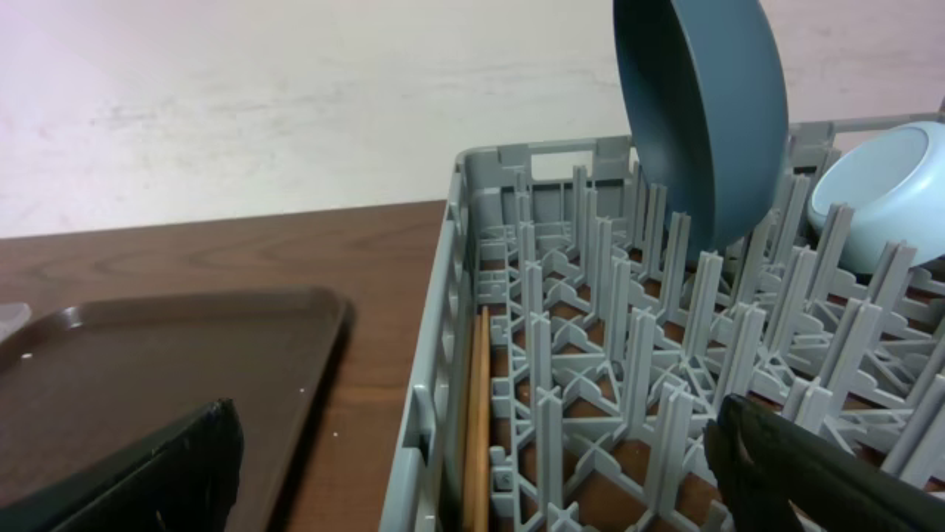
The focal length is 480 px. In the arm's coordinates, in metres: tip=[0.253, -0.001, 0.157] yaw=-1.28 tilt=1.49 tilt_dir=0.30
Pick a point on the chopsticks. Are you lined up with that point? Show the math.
Chopsticks: at (476, 429)
Where the gripper would land if lowered straight down: below the picture
Offset right in the picture: about -0.012 m
Offset up in the picture: about 0.126 m
Picture right, in the arm's axes = (cos(yaw), sin(yaw)) = (cos(-1.28), sin(-1.28)) = (0.287, -0.958)
Picture up, in the arm's axes = (-sin(yaw), cos(yaw)) = (0.958, 0.287)
Move = offset right * picture right + offset up * picture up = -0.012 * (0.287, -0.958) + 0.126 * (0.958, 0.287) = (0.117, 0.048) m
Goal = tip + move = (0.253, -0.001) + (0.117, 0.048) = (0.370, 0.047) m
Length of the move = sqrt(0.117^2 + 0.048^2) = 0.126 m
Lined up (within 0.02 m)? 0.126 >= 0.02, so no
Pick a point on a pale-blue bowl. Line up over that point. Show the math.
Pale-blue bowl: at (894, 169)
Where the gripper would land if lowered straight down: below the picture
Offset right in the picture: about 0.291 m
Offset up in the picture: about 0.257 m
Picture right, in the arm's axes = (cos(yaw), sin(yaw)) = (cos(-1.28), sin(-1.28)) = (0.287, -0.958)
Picture up, in the arm's axes = (-sin(yaw), cos(yaw)) = (0.958, 0.287)
Move = offset right * picture right + offset up * picture up = 0.291 * (0.287, -0.958) + 0.257 * (0.958, 0.287) = (0.330, -0.205) m
Goal = tip + move = (0.253, -0.001) + (0.330, -0.205) = (0.583, -0.206) m
Length of the move = sqrt(0.330^2 + (-0.205)^2) = 0.388 m
Lined up already (within 0.02 m)? 0.388 >= 0.02, so no
